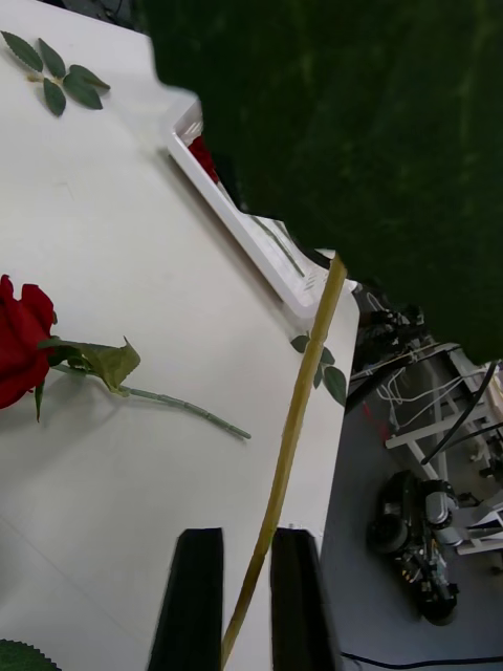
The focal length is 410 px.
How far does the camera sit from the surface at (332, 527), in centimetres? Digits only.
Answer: 184.6
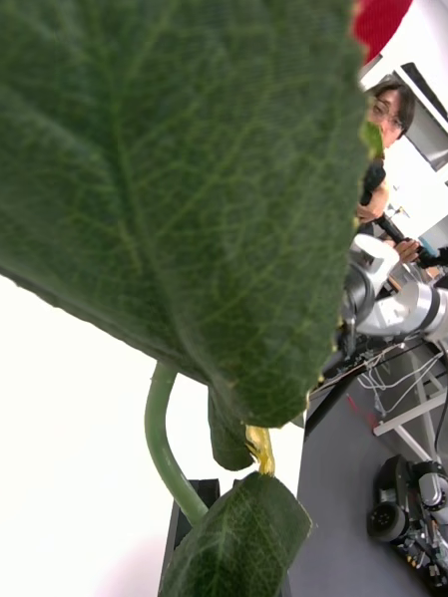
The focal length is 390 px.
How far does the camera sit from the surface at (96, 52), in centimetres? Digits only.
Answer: 4.5
